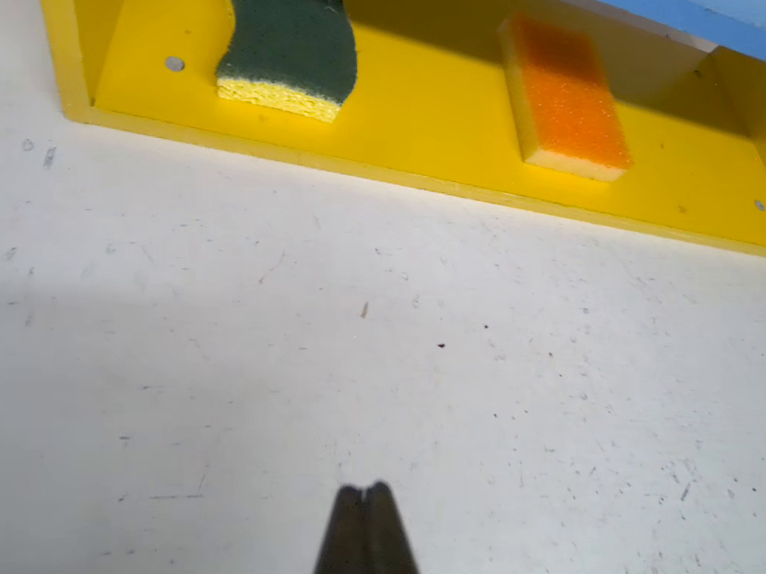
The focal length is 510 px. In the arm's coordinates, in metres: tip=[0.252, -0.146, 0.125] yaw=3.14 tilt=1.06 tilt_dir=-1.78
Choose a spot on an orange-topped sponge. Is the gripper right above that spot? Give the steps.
Orange-topped sponge: at (565, 109)
Spot straight below the gripper: (247, 535)
Offset right in the image ~ 0.172 m
Offset up in the image ~ 0.220 m
Image right, in the arm's axes = (cos(yaw), sin(yaw)) = (cos(3.14), sin(3.14)) = (-1.000, 0.002)
Image up, in the arm's axes = (-sin(yaw), cos(yaw)) = (-0.002, -1.000)
Move = offset right * image right + offset up * image up = 0.172 * (-1.000, 0.002) + 0.220 * (-0.002, -1.000) = (-0.172, -0.220) m
New position = tip + move = (0.252, -0.146) + (-0.172, -0.220) = (0.080, -0.366) m
Distance to move = sqrt((-0.172)**2 + (-0.220)**2) = 0.279 m
Lined up (within 0.02 m)? 0.279 >= 0.02, so no
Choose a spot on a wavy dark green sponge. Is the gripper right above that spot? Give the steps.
Wavy dark green sponge: at (291, 59)
Spot straight below the gripper: (247, 535)
Offset right in the image ~ -0.006 m, ignoring height (the point only appears right of the landing spot because of the viewpoint)
Offset up in the image ~ 0.194 m
Image right, in the arm's axes = (cos(yaw), sin(yaw)) = (cos(3.14), sin(3.14)) = (-1.000, 0.002)
Image up, in the arm's axes = (-sin(yaw), cos(yaw)) = (-0.002, -1.000)
Move = offset right * image right + offset up * image up = -0.006 * (-1.000, 0.002) + 0.194 * (-0.002, -1.000) = (0.006, -0.194) m
New position = tip + move = (0.252, -0.146) + (0.006, -0.194) = (0.258, -0.340) m
Distance to move = sqrt(0.006**2 + (-0.194)**2) = 0.194 m
Lined up (within 0.02 m)? 0.194 >= 0.02, so no
